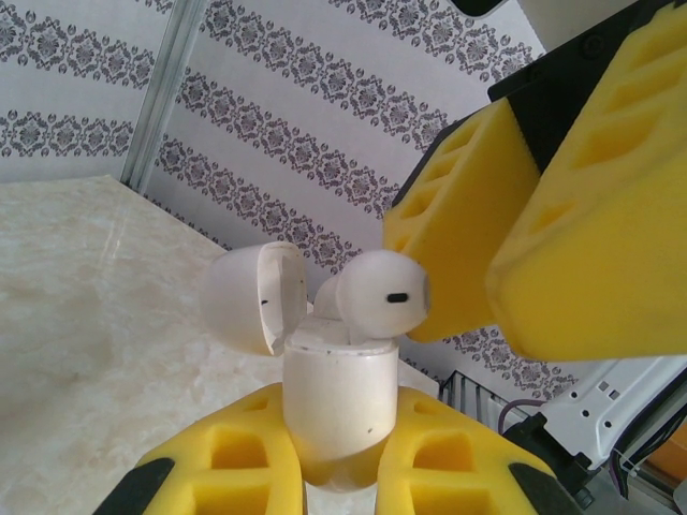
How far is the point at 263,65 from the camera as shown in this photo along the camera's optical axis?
0.733m

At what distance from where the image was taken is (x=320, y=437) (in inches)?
2.64

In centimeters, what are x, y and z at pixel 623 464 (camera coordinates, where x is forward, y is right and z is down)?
(67.4, 46.3, 32.8)

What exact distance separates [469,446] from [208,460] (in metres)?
0.042

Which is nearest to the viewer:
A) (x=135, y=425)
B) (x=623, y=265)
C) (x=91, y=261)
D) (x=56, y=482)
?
(x=623, y=265)

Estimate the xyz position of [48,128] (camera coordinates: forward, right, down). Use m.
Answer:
(0.642, -0.442, -0.204)

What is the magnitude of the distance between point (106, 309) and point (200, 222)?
38.3cm

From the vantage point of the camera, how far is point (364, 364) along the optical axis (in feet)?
0.220

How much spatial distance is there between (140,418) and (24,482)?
0.097m

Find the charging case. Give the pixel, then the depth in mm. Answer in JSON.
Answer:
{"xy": [337, 402], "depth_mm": 67}

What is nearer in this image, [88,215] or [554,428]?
[554,428]

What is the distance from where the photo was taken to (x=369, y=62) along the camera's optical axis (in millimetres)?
680

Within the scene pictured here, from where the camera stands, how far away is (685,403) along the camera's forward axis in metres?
0.616

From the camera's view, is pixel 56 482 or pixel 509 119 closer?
pixel 509 119

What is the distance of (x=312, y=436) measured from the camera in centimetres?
6.8

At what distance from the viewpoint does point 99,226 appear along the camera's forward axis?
0.628 meters

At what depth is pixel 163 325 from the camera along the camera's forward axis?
1.667 feet

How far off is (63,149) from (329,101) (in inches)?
17.48
